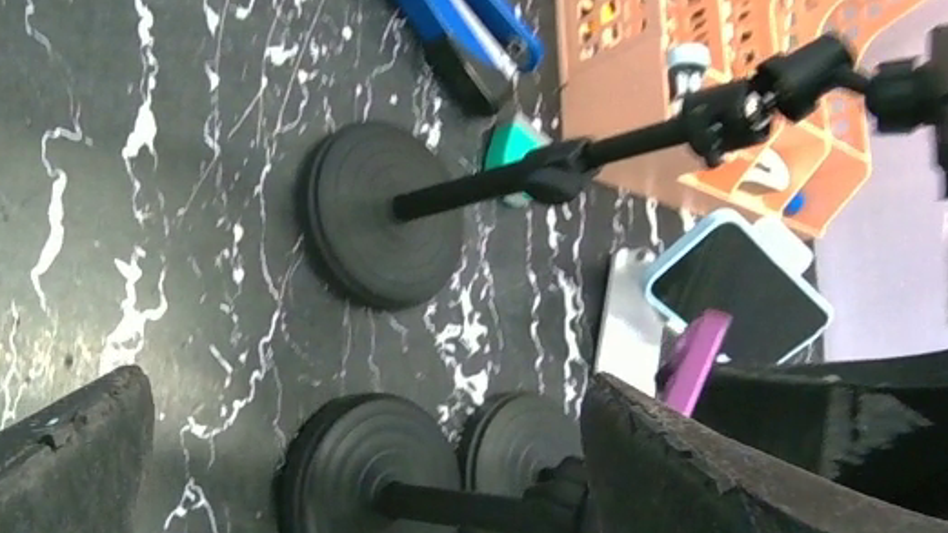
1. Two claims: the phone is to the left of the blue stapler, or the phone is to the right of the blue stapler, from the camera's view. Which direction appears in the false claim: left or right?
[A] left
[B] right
[A] left
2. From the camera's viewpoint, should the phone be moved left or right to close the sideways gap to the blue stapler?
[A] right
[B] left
[B] left
